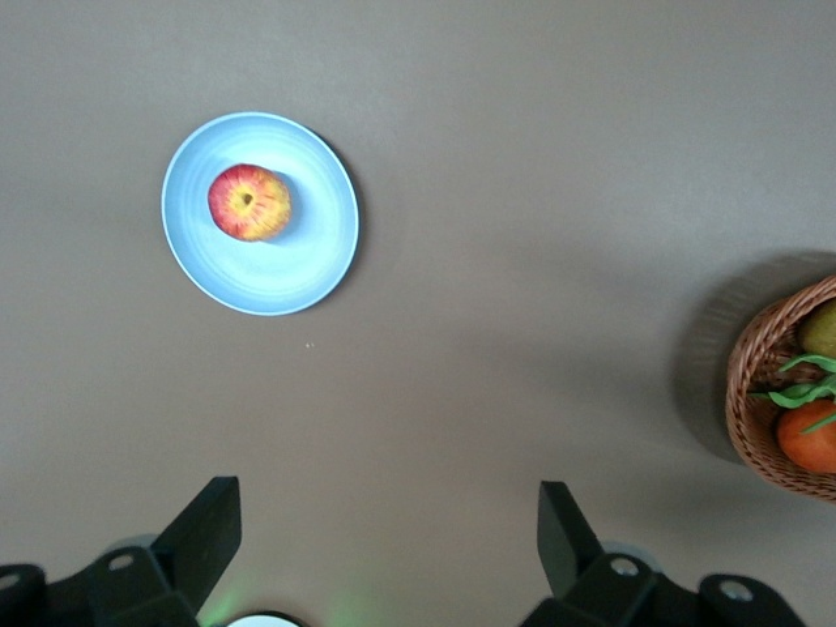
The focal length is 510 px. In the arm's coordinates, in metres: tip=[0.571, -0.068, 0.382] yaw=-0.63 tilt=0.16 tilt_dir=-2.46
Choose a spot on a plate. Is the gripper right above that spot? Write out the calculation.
Plate: pixel (282, 274)
Spot straight below the gripper: (427, 288)
Error right in the image ~ -0.151 m
Error up in the image ~ 0.019 m
Image right, in the arm's axes = (cos(yaw), sin(yaw)) = (cos(-0.63), sin(-0.63)) = (0.808, -0.589)
Image up, in the arm's axes = (-sin(yaw), cos(yaw)) = (0.589, 0.808)
Move = error right * image right + error up * image up = -0.151 * (0.808, -0.589) + 0.019 * (0.589, 0.808) = (-0.111, 0.104) m
Target = tip + move = (0.571, -0.068) + (-0.111, 0.104) = (0.460, 0.036) m
Length of the move = sqrt((-0.111)**2 + 0.104**2) = 0.152 m
Lined up (within 0.02 m)? 0.152 >= 0.02, so no
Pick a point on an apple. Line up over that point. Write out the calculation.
Apple: pixel (248, 195)
Spot straight below the gripper: (427, 288)
Error right in the image ~ -0.160 m
Error up in the image ~ 0.100 m
Image right, in the arm's axes = (cos(yaw), sin(yaw)) = (cos(-0.63), sin(-0.63)) = (0.808, -0.589)
Image up, in the arm's axes = (-sin(yaw), cos(yaw)) = (0.589, 0.808)
Move = error right * image right + error up * image up = -0.160 * (0.808, -0.589) + 0.100 * (0.589, 0.808) = (-0.070, 0.175) m
Target = tip + move = (0.571, -0.068) + (-0.070, 0.175) = (0.501, 0.107) m
Length of the move = sqrt((-0.070)**2 + 0.175**2) = 0.188 m
Lined up before moving (within 0.02 m)? 0.188 >= 0.02, so no
